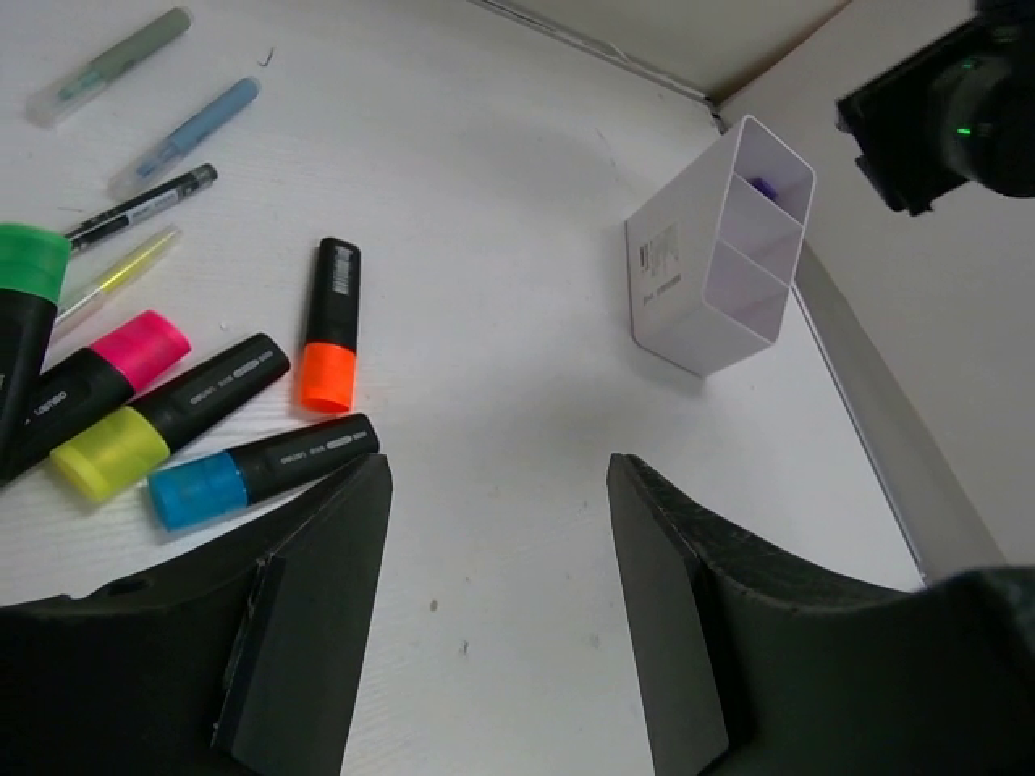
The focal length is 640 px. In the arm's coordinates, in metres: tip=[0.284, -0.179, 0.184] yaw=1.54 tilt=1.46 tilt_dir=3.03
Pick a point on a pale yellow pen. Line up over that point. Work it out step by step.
Pale yellow pen: at (88, 299)
Spot straight below the gripper: (272, 606)
Gap right in the image ≈ -0.106 m
Gap up in the image ≈ 0.113 m
Image right, in the arm's axes = (cos(yaw), sin(yaw)) = (cos(1.54), sin(1.54)) = (0.031, 1.000)
Image up, in the arm's axes = (-sin(yaw), cos(yaw)) = (-1.000, 0.031)
Move = gap right × image right + gap up × image up = -0.106 × (0.031, 1.000) + 0.113 × (-1.000, 0.031) = (-0.116, -0.102) m
Target = tip + move = (0.284, -0.179) + (-0.116, -0.102) = (0.168, -0.281) m
Length of the move = √((-0.116)² + (-0.102)²) = 0.154 m
Already lined up (within 0.02 m)? 0.154 ≥ 0.02, so no
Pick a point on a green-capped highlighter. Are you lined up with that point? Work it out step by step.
Green-capped highlighter: at (34, 254)
Spot straight below the gripper: (272, 606)
Gap right in the image ≈ -0.126 m
Gap up in the image ≈ 0.113 m
Image right, in the arm's axes = (cos(yaw), sin(yaw)) = (cos(1.54), sin(1.54)) = (0.031, 1.000)
Image up, in the arm's axes = (-sin(yaw), cos(yaw)) = (-1.000, 0.031)
Move = gap right × image right + gap up × image up = -0.126 × (0.031, 1.000) + 0.113 × (-1.000, 0.031) = (-0.117, -0.122) m
Target = tip + move = (0.284, -0.179) + (-0.117, -0.122) = (0.167, -0.301) m
Length of the move = √((-0.117)² + (-0.122)²) = 0.169 m
Lined up (within 0.02 m)? 0.169 ≥ 0.02, so no
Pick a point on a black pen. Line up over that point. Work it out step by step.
Black pen: at (156, 201)
Spot straight below the gripper: (272, 606)
Gap right in the image ≈ -0.096 m
Gap up in the image ≈ 0.176 m
Image right, in the arm's axes = (cos(yaw), sin(yaw)) = (cos(1.54), sin(1.54)) = (0.031, 1.000)
Image up, in the arm's axes = (-sin(yaw), cos(yaw)) = (-1.000, 0.031)
Move = gap right × image right + gap up × image up = -0.096 × (0.031, 1.000) + 0.176 × (-1.000, 0.031) = (-0.179, -0.091) m
Target = tip + move = (0.284, -0.179) + (-0.179, -0.091) = (0.105, -0.270) m
Length of the move = √((-0.179)² + (-0.091)²) = 0.201 m
Already lined up (within 0.02 m)? 0.201 ≥ 0.02, so no
